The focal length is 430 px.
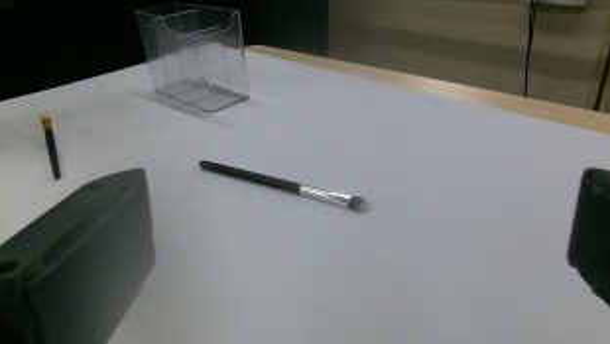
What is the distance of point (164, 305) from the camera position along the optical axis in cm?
24.3

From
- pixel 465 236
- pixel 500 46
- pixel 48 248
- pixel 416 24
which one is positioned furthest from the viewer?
pixel 416 24

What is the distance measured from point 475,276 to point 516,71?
141.8 cm

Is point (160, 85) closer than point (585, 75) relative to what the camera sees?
Yes

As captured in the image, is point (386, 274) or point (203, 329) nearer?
point (203, 329)

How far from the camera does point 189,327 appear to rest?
22.9 cm

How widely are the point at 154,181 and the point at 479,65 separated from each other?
143.9 centimetres

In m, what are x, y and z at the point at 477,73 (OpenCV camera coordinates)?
(0.633, -0.362, 1.531)

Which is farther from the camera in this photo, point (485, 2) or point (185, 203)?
point (485, 2)

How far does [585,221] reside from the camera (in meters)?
0.077

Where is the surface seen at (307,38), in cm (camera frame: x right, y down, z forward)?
(1.1, -44.1, 139.1)

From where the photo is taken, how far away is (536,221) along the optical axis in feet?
0.916

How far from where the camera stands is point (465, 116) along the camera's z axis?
1.396ft

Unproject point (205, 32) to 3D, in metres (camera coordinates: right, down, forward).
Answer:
(-0.103, -0.145, 0.441)

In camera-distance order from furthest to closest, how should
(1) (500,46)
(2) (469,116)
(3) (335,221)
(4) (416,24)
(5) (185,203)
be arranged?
(4) (416,24) > (1) (500,46) > (2) (469,116) > (5) (185,203) > (3) (335,221)

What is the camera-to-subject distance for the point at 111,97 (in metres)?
0.542

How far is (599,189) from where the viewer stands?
72 millimetres

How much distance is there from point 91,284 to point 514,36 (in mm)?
1590

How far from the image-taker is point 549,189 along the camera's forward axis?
0.308m

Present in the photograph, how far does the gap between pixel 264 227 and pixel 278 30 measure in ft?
3.580

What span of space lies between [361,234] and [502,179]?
0.128 m

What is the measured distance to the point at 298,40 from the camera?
1.357 metres

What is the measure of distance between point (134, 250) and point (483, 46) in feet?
5.283
